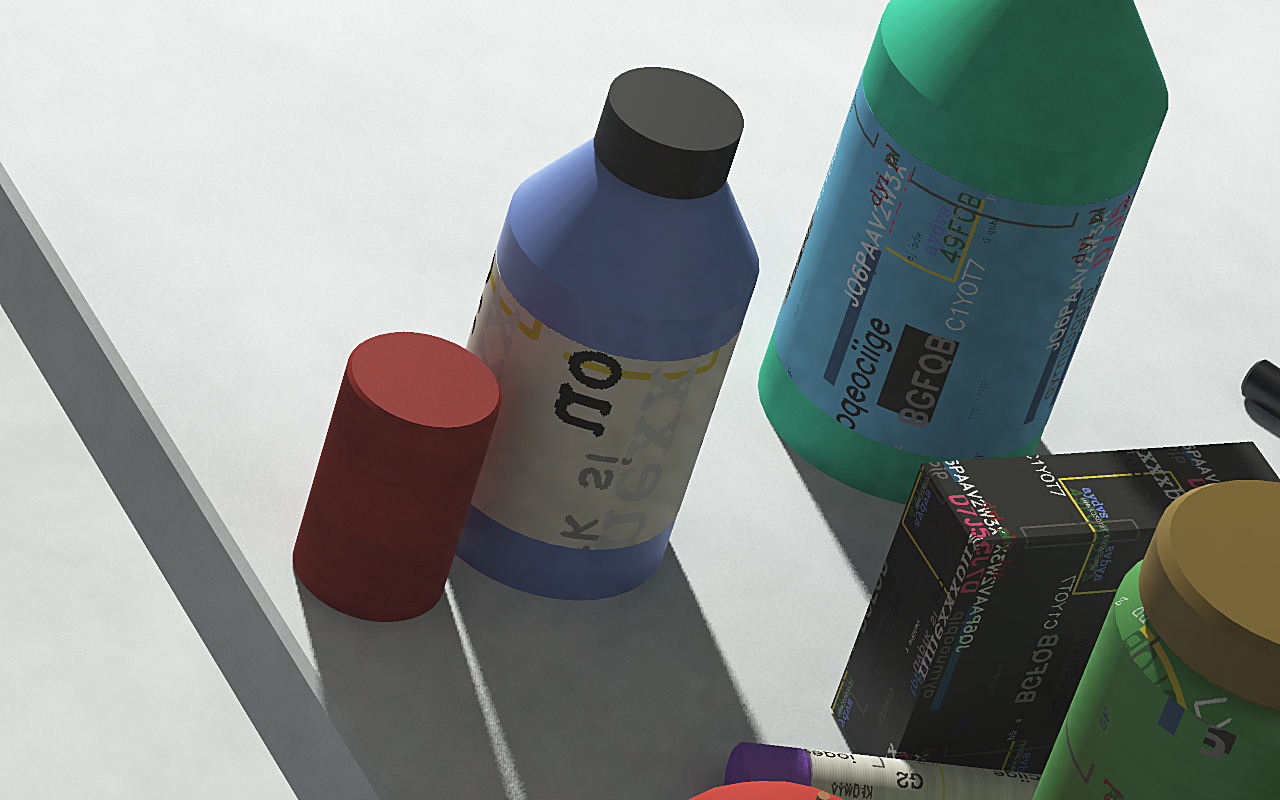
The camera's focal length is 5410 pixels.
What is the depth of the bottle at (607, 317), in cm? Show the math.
Physical span ≈ 12.3 cm
Opposite edges: (517, 589), (689, 73)
Span in pixels = √((689 − 517)² + (589 − 73)²) = 544 px
Distance = focal length × physical span / span in pixels = 5410 × 12.3 / 544 = 122.3 cm
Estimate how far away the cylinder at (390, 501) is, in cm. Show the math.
Physical span ≈ 6.3 cm
Opposite edges: (357, 617), (437, 337)
Span in pixels = √((437 − 357)² + (617 − 337)²) = 291 px
Distance = focal length × physical span / span in pixels = 5410 × 6.3 / 291 = 117.1 cm
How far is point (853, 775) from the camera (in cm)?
115.2
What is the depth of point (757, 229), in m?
1.33
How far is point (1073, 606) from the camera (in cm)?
115.9
